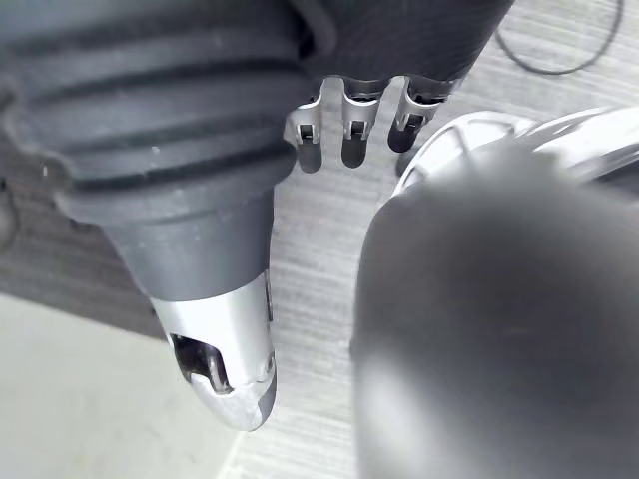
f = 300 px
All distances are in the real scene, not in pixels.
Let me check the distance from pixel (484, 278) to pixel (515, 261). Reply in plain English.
I get 1.0 cm.

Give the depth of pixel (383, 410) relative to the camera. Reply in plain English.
Maybe 6.0 cm.

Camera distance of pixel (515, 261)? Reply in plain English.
8.5 cm.

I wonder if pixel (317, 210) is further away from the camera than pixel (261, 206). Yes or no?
yes

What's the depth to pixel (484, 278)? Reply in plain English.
8.5 cm or so.

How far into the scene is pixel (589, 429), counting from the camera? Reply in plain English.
Close to 4.0 cm.

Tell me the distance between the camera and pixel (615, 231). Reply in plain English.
Approximately 7.7 cm.

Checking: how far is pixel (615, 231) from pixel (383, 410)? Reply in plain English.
Estimated: 7.6 cm.

